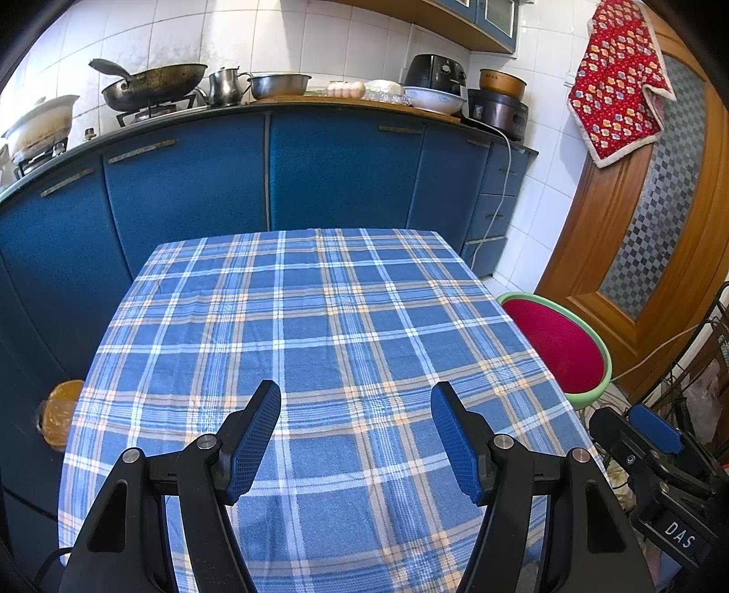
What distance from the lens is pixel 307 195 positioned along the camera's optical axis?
0.663 m

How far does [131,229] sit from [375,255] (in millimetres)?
537

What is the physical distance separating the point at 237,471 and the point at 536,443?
0.896ft

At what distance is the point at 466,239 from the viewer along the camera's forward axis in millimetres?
1160

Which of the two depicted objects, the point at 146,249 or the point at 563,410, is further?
the point at 146,249

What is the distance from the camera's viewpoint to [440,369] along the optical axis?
0.286m

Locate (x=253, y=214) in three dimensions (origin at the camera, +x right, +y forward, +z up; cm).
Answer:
(-25.2, 61.5, 23.6)

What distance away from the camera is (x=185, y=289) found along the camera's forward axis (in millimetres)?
346

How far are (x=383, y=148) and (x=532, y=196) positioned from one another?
3.072 feet

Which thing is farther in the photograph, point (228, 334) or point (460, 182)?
point (460, 182)

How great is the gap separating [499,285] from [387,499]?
1519mm

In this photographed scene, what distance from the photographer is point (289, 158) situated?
0.574 m

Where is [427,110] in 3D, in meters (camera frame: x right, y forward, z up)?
(0.217, 0.698, 0.632)

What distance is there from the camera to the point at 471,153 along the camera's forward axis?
0.851 m

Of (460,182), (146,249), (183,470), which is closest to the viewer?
(183,470)

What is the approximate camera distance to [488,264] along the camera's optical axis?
140.3 cm

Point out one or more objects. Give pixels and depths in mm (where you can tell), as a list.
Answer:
- blue plaid tablecloth (296, 329): 312 mm
- wok (151, 89)

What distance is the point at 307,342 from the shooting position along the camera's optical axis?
29.9cm
